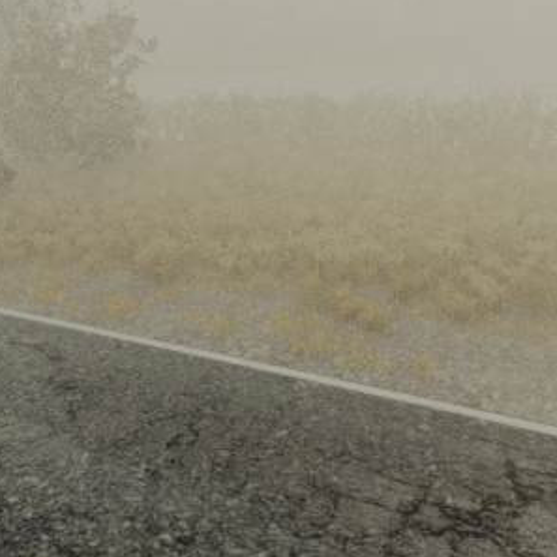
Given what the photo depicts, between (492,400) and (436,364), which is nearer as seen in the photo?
(492,400)

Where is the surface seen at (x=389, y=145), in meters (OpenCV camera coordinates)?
(3.84, -4.63, 20.50)

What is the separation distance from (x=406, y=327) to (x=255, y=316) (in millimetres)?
2403

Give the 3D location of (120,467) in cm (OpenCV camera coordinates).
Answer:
(-162, 195, 630)

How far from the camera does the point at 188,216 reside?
47.1 feet

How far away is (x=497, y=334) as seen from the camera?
855 cm

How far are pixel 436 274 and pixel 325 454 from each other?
4769 millimetres

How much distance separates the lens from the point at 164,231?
13.5m

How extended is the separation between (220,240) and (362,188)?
434cm

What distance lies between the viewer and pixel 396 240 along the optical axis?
35.8 feet

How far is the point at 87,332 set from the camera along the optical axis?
9.37 metres

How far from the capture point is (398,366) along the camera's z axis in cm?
802

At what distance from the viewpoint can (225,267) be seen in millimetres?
11284

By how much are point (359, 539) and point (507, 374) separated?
3478mm

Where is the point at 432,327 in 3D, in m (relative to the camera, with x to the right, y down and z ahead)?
(2.30, 0.71, 8.92)

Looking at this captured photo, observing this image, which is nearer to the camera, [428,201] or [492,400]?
[492,400]

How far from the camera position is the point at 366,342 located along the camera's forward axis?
28.5ft

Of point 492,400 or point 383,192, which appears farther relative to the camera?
point 383,192

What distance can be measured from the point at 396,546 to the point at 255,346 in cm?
417

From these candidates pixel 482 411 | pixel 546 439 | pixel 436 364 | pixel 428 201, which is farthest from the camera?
pixel 428 201

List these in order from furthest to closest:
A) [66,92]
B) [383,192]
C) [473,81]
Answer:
[473,81], [66,92], [383,192]

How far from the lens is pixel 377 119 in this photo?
871 inches
